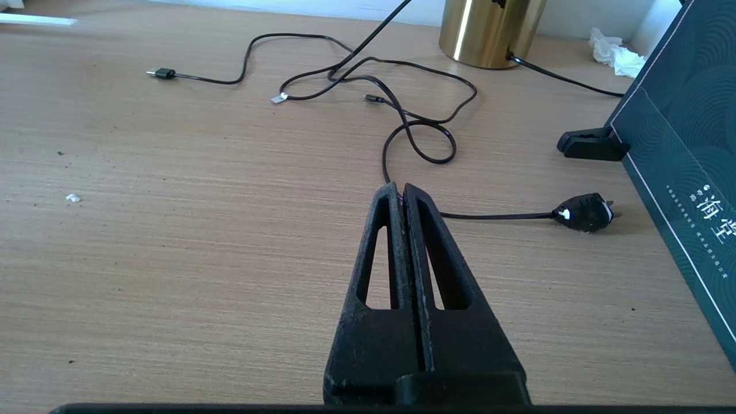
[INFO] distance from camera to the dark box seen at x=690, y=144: 0.31 metres
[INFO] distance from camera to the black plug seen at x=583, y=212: 0.32 metres
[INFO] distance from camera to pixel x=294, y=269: 0.28 metres
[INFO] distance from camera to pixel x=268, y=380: 0.23 metres
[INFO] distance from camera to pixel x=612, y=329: 0.27 metres
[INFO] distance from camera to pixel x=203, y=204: 0.32 metres
